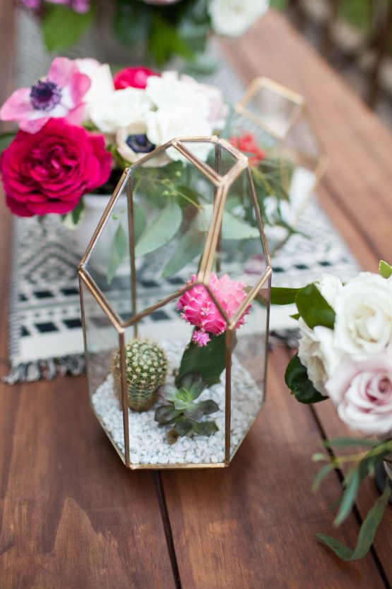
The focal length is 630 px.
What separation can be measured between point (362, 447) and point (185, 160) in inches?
13.8

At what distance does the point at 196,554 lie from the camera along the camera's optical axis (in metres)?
0.58

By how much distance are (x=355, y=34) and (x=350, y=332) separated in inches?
103

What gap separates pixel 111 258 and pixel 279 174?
1.10 feet

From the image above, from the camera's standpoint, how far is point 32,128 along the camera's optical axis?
69cm

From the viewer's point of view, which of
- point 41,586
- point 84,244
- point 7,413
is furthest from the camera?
point 84,244

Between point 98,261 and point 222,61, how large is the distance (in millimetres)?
960

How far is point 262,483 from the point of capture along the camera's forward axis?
641 millimetres

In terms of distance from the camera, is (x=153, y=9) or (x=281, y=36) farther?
(x=281, y=36)

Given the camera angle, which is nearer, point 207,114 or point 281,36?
point 207,114

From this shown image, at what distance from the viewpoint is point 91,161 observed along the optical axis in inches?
27.0

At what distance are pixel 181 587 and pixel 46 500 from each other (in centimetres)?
16

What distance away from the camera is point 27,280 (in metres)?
0.89

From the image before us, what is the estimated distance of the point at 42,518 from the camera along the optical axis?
0.60 metres

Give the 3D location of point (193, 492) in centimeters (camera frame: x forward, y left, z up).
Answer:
(63, 0, -20)

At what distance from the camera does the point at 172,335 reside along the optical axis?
0.78m

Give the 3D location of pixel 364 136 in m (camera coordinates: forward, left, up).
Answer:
(1.22, -0.33, 0.31)

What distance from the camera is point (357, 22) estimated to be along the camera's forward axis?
3202mm

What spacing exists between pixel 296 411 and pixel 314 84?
35.4 inches

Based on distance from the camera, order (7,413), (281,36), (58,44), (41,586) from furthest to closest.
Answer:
1. (281,36)
2. (58,44)
3. (7,413)
4. (41,586)

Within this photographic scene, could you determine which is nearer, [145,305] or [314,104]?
[145,305]

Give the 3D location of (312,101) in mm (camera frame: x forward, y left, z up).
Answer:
(1312, -244, 405)

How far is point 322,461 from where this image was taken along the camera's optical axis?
0.67 meters
